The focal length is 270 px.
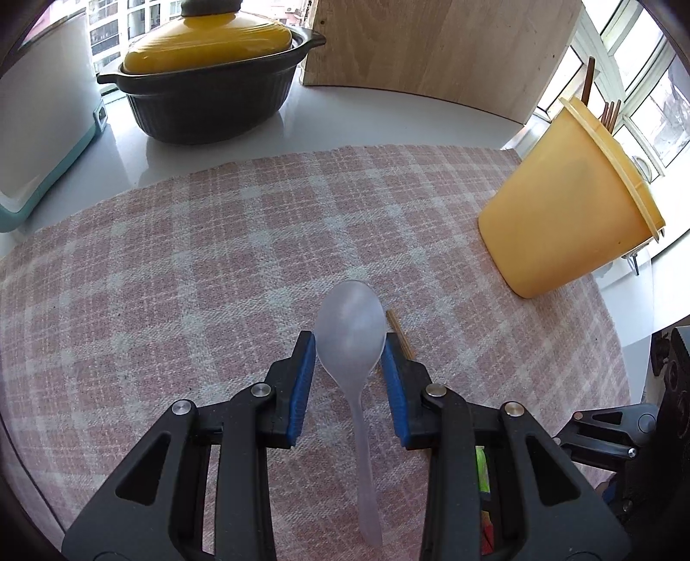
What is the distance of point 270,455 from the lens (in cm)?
10.4

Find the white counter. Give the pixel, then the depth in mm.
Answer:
(388,117), 260 mm

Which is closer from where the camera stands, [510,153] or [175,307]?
[175,307]

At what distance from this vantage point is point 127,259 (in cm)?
12.2

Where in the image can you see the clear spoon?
(352, 332)

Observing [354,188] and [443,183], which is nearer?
[354,188]

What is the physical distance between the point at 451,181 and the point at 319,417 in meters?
0.225

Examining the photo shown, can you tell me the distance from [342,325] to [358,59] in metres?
0.303

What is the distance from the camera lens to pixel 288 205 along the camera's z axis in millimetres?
168

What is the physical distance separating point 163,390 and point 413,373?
0.119 meters

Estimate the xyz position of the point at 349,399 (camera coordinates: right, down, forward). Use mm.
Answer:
(2, 63, 122)

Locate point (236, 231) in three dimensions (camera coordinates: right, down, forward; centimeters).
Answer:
(-6.5, -2.5, 14.9)

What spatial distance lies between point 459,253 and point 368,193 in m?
0.083

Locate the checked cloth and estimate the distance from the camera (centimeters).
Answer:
[216,259], 13.9 centimeters

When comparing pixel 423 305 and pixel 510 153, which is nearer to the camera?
pixel 423 305

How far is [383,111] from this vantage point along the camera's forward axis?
0.262m

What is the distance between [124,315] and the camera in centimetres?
10.9

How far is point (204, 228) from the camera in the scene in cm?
14.4

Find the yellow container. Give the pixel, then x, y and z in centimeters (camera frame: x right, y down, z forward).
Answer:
(565, 207), at (13.9, -4.1, 12.2)

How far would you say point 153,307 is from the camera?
11.7 cm

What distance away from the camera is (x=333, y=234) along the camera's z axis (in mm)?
167

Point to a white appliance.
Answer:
[39, 121]
